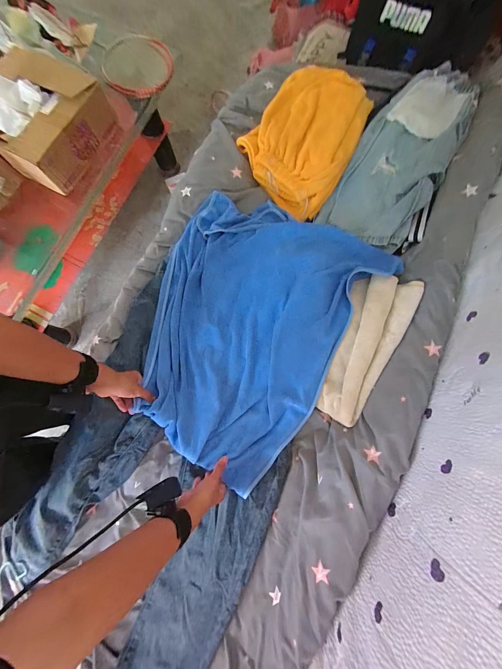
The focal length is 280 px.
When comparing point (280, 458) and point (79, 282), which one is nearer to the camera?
point (280, 458)

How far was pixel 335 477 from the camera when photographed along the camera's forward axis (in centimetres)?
51.9

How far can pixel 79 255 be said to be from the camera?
1.004 metres

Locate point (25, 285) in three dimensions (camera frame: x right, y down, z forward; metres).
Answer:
(-0.803, -0.174, 0.987)

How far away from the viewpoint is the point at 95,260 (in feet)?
3.997

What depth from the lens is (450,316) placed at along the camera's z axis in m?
0.557

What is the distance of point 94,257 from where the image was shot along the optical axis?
48.18 inches

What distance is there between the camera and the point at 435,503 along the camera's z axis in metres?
0.407

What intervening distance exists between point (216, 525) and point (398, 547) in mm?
353

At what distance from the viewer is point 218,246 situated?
0.679 m

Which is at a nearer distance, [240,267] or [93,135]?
[240,267]

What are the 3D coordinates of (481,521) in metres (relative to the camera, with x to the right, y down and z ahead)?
(0.286, 0.231, 0.343)

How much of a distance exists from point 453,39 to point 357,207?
57.5cm

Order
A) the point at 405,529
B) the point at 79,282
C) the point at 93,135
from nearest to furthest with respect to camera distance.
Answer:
the point at 405,529, the point at 93,135, the point at 79,282

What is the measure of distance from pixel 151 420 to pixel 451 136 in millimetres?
944

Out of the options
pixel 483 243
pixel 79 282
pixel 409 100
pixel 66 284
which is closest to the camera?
pixel 483 243

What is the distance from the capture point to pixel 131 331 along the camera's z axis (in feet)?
2.116

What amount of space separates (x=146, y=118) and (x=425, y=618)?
144.1 cm

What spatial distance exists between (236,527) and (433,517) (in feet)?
1.196

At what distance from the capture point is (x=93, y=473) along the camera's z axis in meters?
0.597

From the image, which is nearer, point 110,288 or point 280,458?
point 280,458

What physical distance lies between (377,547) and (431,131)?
0.884 metres

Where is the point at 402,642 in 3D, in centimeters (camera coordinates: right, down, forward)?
(19.3, 39.1, 35.1)
